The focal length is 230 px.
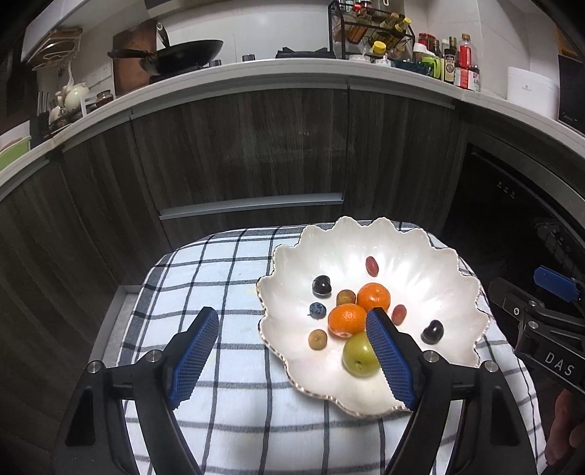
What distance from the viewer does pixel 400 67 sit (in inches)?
21.62

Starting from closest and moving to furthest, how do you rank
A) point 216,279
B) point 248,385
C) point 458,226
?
1. point 248,385
2. point 216,279
3. point 458,226

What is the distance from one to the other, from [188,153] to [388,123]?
1.821ft

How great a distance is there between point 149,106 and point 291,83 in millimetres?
379

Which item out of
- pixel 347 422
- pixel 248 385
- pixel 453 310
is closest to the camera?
pixel 347 422

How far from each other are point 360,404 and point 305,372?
65mm

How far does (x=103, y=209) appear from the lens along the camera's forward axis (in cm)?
61.1

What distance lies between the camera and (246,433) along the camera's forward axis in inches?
6.69

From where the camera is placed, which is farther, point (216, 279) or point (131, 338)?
point (216, 279)

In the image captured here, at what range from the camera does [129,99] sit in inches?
16.17

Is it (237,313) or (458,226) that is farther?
(458,226)

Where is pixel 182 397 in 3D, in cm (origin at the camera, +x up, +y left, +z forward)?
(-5.7, 4.0, 6.1)

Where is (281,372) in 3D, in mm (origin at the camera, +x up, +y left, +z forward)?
(-154, 13, 232)

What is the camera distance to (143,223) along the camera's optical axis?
67.1cm

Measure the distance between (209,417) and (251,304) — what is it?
167 mm

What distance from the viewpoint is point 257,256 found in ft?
1.277

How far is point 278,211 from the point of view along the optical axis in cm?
69.2

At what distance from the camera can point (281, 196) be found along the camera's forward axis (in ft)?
2.203

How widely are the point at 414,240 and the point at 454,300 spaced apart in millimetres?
113

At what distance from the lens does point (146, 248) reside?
0.736m

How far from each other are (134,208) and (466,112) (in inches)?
43.79

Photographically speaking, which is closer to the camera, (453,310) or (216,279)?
(453,310)

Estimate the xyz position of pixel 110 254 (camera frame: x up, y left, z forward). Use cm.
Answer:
(-5.7, 74.7, 73.1)
